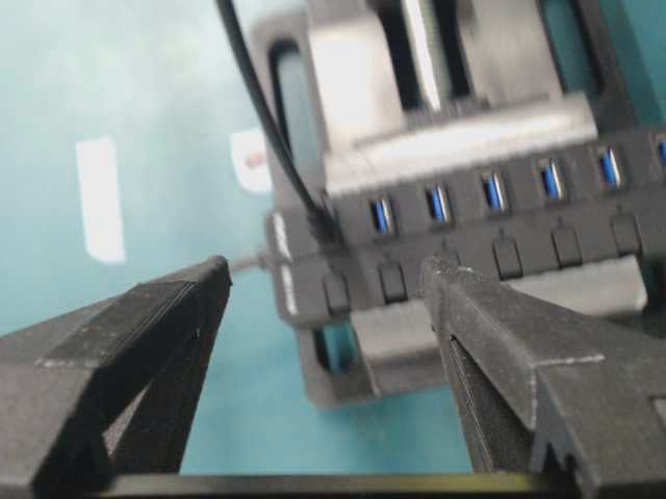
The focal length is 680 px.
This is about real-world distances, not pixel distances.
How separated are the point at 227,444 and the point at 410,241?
0.414 ft

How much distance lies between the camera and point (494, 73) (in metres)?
0.285

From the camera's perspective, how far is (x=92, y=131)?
13.50 inches

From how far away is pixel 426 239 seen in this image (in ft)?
0.809

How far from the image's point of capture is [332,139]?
289mm

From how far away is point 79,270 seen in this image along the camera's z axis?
12.88 inches

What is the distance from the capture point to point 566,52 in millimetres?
315

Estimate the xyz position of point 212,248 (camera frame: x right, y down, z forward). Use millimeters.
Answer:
(-62, -8, 320)

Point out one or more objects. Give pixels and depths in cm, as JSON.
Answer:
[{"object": "USB", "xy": [322, 225], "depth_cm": 23.6}, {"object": "fixed hub", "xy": [468, 233], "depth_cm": 24.5}]

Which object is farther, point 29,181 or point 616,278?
point 29,181

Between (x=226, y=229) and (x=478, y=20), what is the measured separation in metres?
0.146

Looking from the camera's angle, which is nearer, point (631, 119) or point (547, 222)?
point (547, 222)

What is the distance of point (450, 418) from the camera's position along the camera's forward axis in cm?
28.7

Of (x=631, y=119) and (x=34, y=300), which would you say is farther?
(x=34, y=300)

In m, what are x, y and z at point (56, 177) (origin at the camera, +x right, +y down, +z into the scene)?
(-0.145, -0.045, 0.340)

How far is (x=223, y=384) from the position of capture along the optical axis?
305 mm

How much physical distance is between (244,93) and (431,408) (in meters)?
0.175
